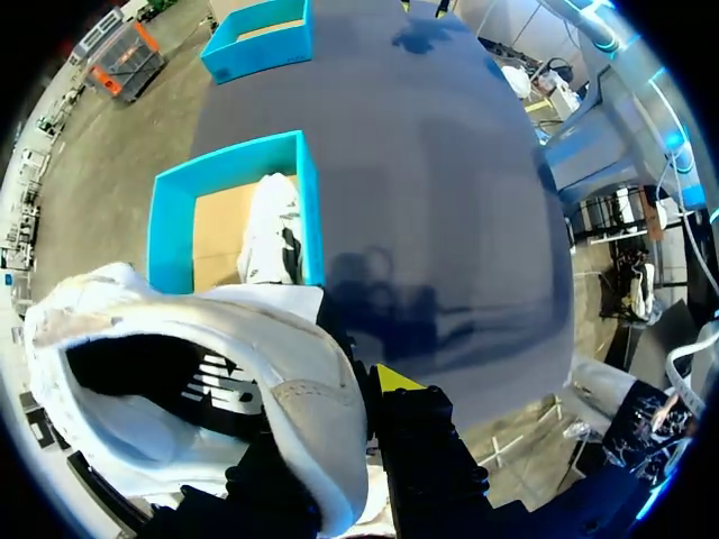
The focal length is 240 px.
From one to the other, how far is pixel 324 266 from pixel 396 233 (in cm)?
15.0

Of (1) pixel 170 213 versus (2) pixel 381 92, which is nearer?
(1) pixel 170 213

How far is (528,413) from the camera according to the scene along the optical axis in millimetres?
1200

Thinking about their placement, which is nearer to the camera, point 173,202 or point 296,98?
point 173,202

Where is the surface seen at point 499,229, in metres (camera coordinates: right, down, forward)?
(0.310, -0.099, 0.449)

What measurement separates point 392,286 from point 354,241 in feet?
0.360

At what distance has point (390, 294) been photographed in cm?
43.8

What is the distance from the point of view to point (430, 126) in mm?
456

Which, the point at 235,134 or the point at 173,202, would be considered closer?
the point at 173,202

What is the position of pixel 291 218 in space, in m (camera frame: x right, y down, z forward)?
(-0.110, -0.094, 0.377)

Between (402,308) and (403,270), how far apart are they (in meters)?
0.072

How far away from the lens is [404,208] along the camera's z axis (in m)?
0.446

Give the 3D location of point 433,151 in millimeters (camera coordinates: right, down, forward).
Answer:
(165, -272, 453)

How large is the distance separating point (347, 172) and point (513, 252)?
1.315ft

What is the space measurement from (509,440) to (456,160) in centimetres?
191.0

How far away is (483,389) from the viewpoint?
435 millimetres

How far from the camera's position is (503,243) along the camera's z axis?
0.448 meters

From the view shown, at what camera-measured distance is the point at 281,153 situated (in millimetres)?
348

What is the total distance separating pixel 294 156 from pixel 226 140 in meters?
0.255

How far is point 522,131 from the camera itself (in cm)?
46.3

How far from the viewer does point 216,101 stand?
1.485 ft
